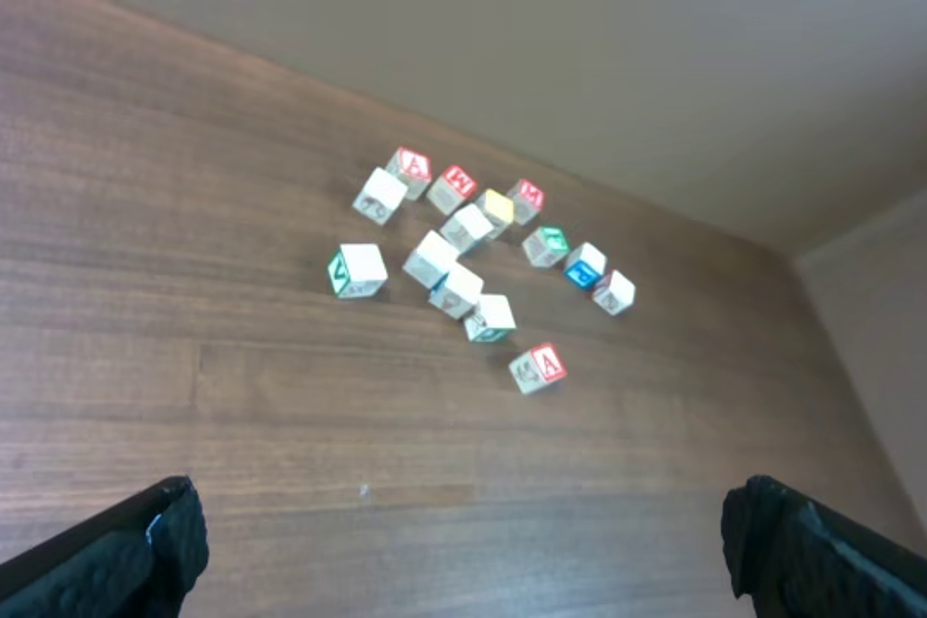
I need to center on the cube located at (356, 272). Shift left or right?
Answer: Hmm, left.
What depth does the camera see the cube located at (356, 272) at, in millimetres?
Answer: Depth: 402mm.
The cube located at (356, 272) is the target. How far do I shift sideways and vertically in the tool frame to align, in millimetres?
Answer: It's 84mm to the left and 80mm down.
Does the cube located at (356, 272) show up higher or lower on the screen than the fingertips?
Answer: In the picture, the cube located at (356, 272) appears higher than the fingertips.
